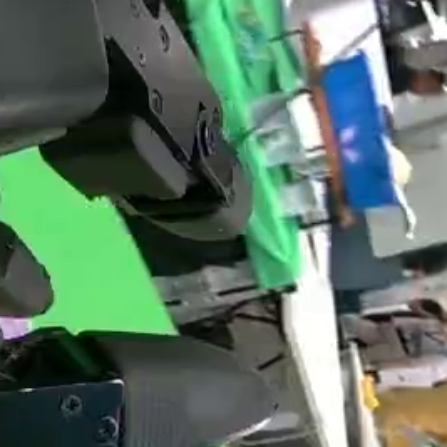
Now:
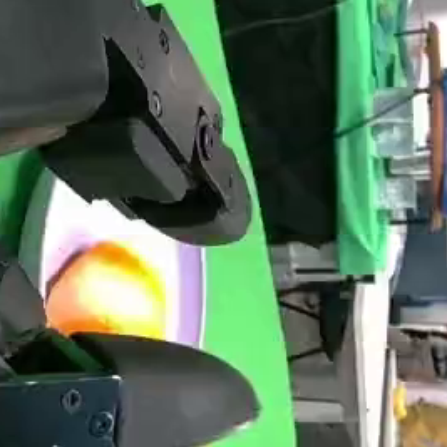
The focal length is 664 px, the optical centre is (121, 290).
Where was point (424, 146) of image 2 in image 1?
[315, 146]
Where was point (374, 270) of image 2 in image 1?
[293, 278]
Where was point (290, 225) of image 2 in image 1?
[200, 251]
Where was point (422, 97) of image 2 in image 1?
[304, 98]
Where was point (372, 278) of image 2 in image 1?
[294, 287]
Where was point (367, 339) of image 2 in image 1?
[306, 348]
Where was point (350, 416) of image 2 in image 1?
[308, 426]
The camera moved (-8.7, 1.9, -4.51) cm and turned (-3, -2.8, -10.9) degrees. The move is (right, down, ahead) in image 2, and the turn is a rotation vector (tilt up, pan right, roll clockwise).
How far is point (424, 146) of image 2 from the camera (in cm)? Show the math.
Same point in image 1: (315, 146)
Lens distortion: small
Without the rotation = (315, 146) rotated by (3, 2.8, 10.9) degrees = (381, 150)
Shift in x = 381 - 424 = -43 px
Pixels from centre = 381 - 121 = 260 px
Depth = (focal length * move right - pixels from centre * move ahead) / shift = (664 * (-8.7) - 260 * (-4.51)) / (-43) = (-5776.8 - (-1172.6)) / (-43) = -4604.2 / (-43) = 107.1 cm
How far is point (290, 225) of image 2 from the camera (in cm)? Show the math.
Same point in image 1: (200, 251)
Lens distortion: small
Without the rotation = (200, 251) rotated by (3, 2.8, 10.9) degrees = (243, 235)
Shift in x = 243 - 290 = -47 px
Pixels from centre = 243 - 121 = 122 px
Depth = (focal length * move right - pixels from centre * move ahead) / shift = (664 * (-8.7) - 122 * (-4.51)) / (-47) = (-5776.8 - (-550.22)) / (-47) = -5226.58 / (-47) = 111.2 cm
